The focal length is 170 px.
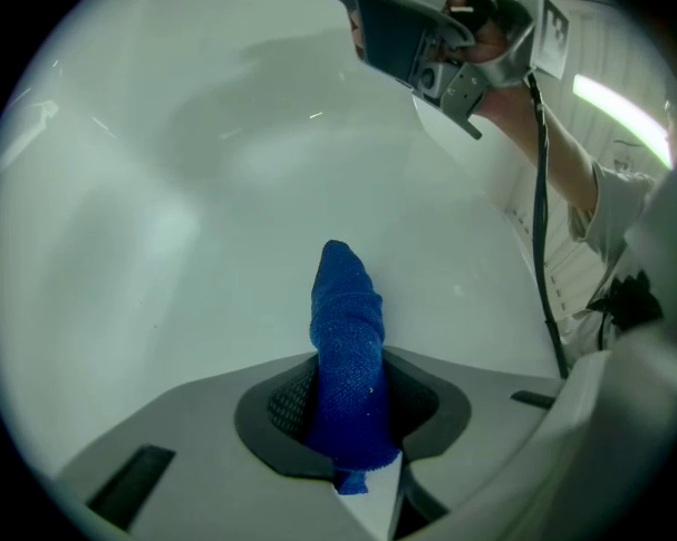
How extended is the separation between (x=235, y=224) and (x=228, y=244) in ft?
0.10

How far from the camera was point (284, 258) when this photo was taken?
0.21 m

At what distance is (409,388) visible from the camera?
0.06 metres

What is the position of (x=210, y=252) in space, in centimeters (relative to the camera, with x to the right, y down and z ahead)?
(-19.0, -2.6, 21.6)

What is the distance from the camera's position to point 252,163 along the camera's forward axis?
0.733ft

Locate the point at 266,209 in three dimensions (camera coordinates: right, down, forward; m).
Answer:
(-0.102, -0.086, 0.220)

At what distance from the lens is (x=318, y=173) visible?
0.718 ft

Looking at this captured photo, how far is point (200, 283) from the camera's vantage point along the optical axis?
212 millimetres

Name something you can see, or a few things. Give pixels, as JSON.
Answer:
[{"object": "blue cloth", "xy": [347, 330]}]

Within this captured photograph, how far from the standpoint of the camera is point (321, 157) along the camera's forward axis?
0.22m

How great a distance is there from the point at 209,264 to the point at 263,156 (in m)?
0.18

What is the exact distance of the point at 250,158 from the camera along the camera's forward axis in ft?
0.73

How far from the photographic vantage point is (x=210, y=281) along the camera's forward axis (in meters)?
0.21
